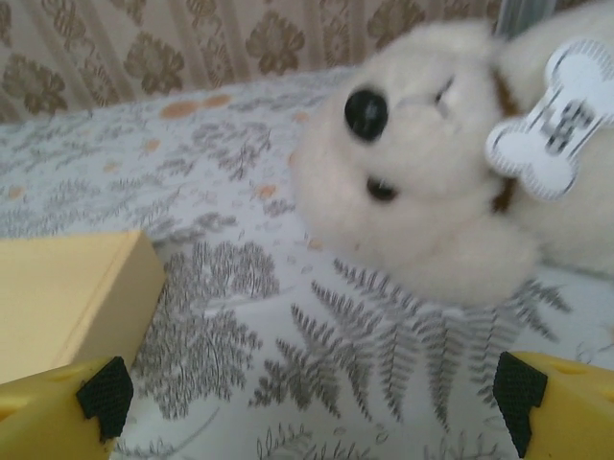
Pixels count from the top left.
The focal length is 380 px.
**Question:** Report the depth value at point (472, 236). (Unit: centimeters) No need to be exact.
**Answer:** 16 cm.

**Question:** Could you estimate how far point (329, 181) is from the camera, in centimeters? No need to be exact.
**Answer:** 18 cm.

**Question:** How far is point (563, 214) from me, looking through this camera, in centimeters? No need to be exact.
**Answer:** 15 cm.

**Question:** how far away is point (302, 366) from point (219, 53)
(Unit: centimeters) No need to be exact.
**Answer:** 38 cm.

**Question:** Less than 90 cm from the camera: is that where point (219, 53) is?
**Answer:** Yes.

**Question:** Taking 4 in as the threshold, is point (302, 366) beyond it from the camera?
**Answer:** Yes.

